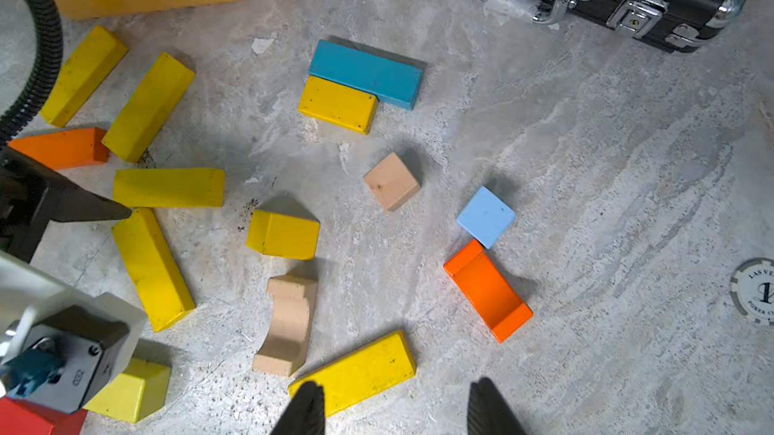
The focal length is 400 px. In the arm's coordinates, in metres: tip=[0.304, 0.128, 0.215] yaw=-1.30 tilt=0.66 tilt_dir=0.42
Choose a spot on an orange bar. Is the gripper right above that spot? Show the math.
Orange bar: at (489, 293)
Where the gripper would land: (417, 300)
Offset right in the picture ~ 0.053 m
Offset up in the picture ~ 0.006 m
Picture right, in the arm's axes = (cos(yaw), sin(yaw)) = (cos(-1.30), sin(-1.30)) = (0.267, -0.964)
Picture up, in the arm's axes = (-sin(yaw), cos(yaw)) = (0.964, 0.267)
Move = offset right * picture right + offset up * picture up = 0.053 * (0.267, -0.964) + 0.006 * (0.964, 0.267) = (0.020, -0.049) m
Target = tip + move = (0.304, 0.128) + (0.020, -0.049) = (0.324, 0.079) m
Distance to move = sqrt(0.020**2 + (-0.049)**2) = 0.053 m
Lined up (within 0.02 m)? 0.053 >= 0.02, so no
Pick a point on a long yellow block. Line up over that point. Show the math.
Long yellow block: at (370, 371)
Where the gripper would land: (417, 300)
Offset right in the picture ~ -0.033 m
Offset up in the picture ~ -0.045 m
Picture right, in the arm's axes = (cos(yaw), sin(yaw)) = (cos(-1.30), sin(-1.30)) = (0.267, -0.964)
Picture up, in the arm's axes = (-sin(yaw), cos(yaw)) = (0.964, 0.267)
Move = offset right * picture right + offset up * picture up = -0.033 * (0.267, -0.964) + (-0.045) * (0.964, 0.267) = (-0.052, 0.020) m
Target = tip + move = (0.304, 0.128) + (-0.052, 0.020) = (0.252, 0.148) m
Distance to move = sqrt((-0.052)**2 + 0.020**2) = 0.056 m
Lined up to begin with (within 0.02 m)? 0.056 >= 0.02, so no
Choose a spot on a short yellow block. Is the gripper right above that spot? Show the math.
Short yellow block: at (128, 138)
Where the gripper would land: (417, 300)
Offset right in the picture ~ -0.241 m
Offset up in the picture ~ 0.120 m
Picture right, in the arm's axes = (cos(yaw), sin(yaw)) = (cos(-1.30), sin(-1.30)) = (0.267, -0.964)
Picture up, in the arm's axes = (-sin(yaw), cos(yaw)) = (0.964, 0.267)
Move = offset right * picture right + offset up * picture up = -0.241 * (0.267, -0.964) + 0.120 * (0.964, 0.267) = (0.051, 0.264) m
Target = tip + move = (0.304, 0.128) + (0.051, 0.264) = (0.355, 0.392) m
Distance to move = sqrt(0.051**2 + 0.264**2) = 0.269 m
Lined up (within 0.02 m)? 0.269 >= 0.02, so no
